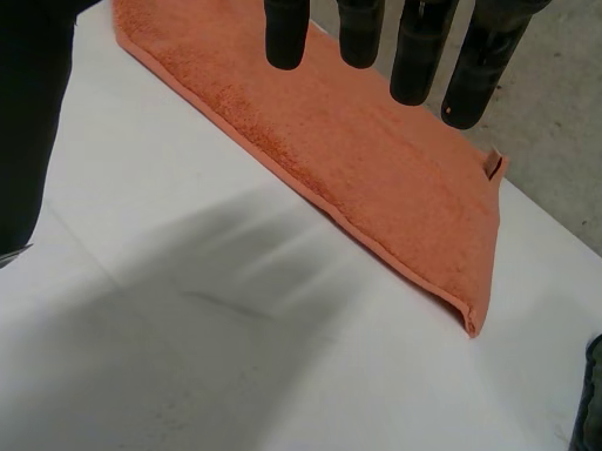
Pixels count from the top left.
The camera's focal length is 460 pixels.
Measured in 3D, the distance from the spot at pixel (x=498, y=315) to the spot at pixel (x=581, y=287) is seven inches.
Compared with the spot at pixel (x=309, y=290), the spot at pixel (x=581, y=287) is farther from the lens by nine inches.
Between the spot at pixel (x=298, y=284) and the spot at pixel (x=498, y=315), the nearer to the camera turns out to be the spot at pixel (x=298, y=284).
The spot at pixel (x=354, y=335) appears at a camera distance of nine inches.
